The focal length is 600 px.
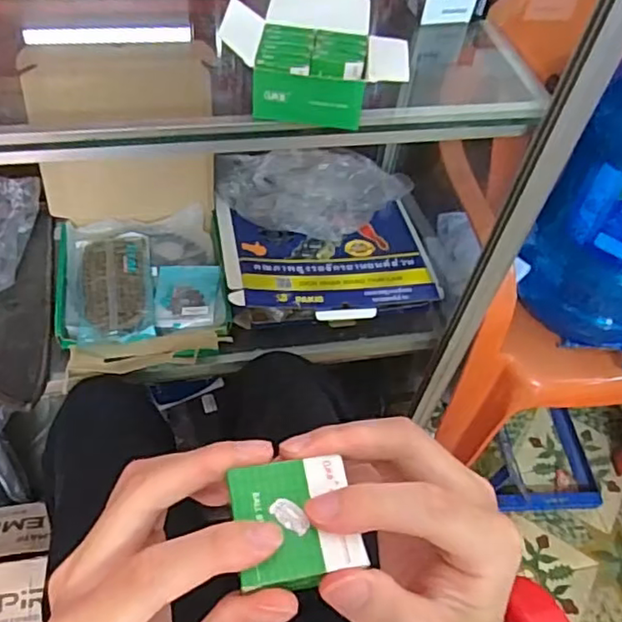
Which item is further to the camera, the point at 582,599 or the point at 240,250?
the point at 582,599

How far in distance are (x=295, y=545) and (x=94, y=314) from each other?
25.72 inches

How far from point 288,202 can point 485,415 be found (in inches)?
16.95

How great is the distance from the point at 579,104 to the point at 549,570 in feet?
2.910

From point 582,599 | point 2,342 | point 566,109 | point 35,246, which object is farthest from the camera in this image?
point 582,599

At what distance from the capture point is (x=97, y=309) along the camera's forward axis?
0.802 meters

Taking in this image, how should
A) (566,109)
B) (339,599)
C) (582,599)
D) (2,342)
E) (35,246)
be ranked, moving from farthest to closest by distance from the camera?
(582,599) → (35,246) → (2,342) → (566,109) → (339,599)

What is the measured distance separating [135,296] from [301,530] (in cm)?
66.1

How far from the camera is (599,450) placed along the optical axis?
125.9cm

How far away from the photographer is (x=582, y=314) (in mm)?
873

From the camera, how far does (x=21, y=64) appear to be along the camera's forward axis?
0.767 m

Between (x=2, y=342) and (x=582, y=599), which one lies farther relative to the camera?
(x=582, y=599)

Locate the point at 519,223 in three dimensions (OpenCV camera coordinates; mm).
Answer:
(215, -90, 634)

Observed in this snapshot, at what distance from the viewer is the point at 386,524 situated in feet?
0.696

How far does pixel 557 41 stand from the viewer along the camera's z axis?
2.137ft

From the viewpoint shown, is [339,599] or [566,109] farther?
[566,109]

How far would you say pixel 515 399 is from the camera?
88.0 cm

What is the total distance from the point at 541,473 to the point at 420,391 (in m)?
0.483

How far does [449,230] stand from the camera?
102.3 cm

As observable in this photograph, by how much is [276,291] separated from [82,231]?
319mm

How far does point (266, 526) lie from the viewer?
0.210 metres

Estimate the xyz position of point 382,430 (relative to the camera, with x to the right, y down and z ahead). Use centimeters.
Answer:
(2.8, 4.8, 24.0)

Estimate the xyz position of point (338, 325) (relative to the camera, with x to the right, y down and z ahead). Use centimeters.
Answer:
(3.8, 2.1, 84.9)
